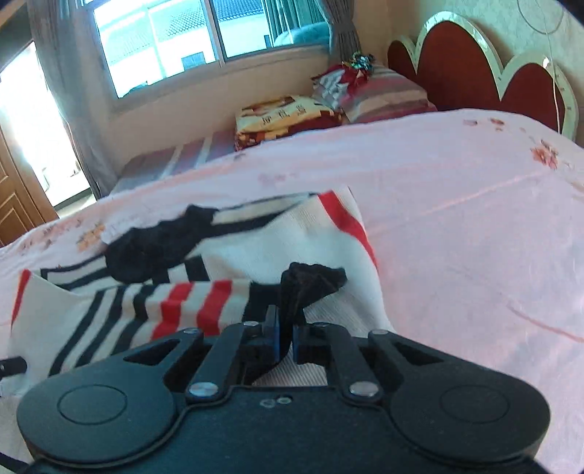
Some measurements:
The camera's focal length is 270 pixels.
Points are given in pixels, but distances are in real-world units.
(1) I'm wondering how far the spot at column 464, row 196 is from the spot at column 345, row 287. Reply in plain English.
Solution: The Euclidean distance from the spot at column 345, row 287 to the spot at column 464, row 196 measures 19.9 cm.
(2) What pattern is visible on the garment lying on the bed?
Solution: The garment has black, white and red stripes.
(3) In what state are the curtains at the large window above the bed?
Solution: Drawn open
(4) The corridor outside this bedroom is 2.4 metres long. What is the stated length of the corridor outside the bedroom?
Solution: The corridor is stated to be 2.4 metres long.
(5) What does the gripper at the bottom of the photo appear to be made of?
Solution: Black plastic or coated metal
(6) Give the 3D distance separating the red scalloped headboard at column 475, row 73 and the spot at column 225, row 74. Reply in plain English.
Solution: The spot at column 225, row 74 lies at a distance from the red scalloped headboard at column 475, row 73 of about 146.0 cm.
